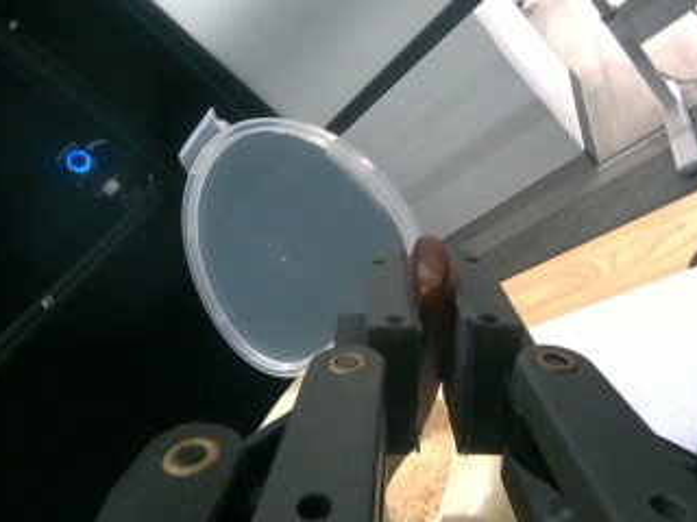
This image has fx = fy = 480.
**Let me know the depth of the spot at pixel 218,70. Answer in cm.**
That's 162.8 cm.

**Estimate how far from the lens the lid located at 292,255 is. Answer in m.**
Its depth is about 0.252 m.

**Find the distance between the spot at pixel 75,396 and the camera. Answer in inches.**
I'd say 43.0 in.

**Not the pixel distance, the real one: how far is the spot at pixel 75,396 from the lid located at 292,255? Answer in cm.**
The distance is about 106.4 cm.

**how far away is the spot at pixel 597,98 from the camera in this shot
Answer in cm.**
Roughly 194.3 cm.

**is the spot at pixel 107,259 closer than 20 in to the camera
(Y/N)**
N

